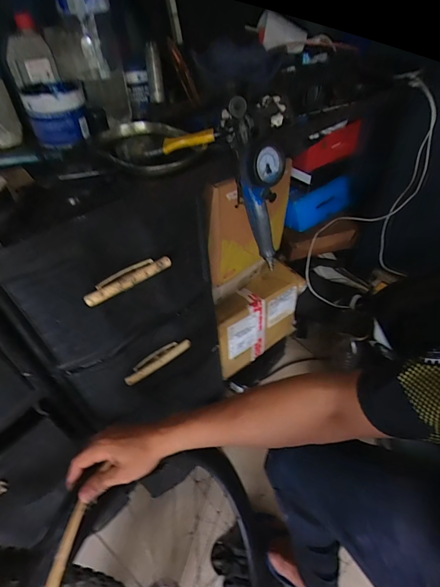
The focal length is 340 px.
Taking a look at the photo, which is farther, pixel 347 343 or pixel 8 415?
pixel 347 343

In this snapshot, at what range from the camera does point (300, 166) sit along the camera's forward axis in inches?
35.37

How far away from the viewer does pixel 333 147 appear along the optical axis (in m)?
0.874

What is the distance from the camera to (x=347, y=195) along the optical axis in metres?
1.017

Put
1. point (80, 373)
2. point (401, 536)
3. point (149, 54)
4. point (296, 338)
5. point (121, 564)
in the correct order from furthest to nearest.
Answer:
point (296, 338), point (121, 564), point (149, 54), point (80, 373), point (401, 536)

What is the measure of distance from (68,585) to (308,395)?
441mm

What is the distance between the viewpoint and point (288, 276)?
95.3 cm

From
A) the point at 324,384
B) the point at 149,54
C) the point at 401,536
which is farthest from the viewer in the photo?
the point at 149,54

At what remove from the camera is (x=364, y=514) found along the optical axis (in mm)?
480

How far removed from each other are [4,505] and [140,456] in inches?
12.23

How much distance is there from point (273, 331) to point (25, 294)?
2.423 feet

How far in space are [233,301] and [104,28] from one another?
610 millimetres

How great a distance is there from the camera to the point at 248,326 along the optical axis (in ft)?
2.935

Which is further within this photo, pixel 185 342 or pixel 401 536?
pixel 185 342

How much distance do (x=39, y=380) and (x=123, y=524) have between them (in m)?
0.591

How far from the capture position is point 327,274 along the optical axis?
3.646 feet

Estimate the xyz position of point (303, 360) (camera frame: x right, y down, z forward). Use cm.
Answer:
(30.9, 24.7, 124.2)

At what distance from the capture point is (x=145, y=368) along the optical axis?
2.082 feet

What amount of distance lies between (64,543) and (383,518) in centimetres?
42.4

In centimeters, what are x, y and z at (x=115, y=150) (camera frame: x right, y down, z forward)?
(-20.8, -28.3, 66.6)

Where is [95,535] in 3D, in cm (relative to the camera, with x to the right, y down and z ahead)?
(-31.5, 61.5, 85.1)

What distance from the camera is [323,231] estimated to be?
37.00 inches

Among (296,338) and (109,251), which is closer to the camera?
(109,251)
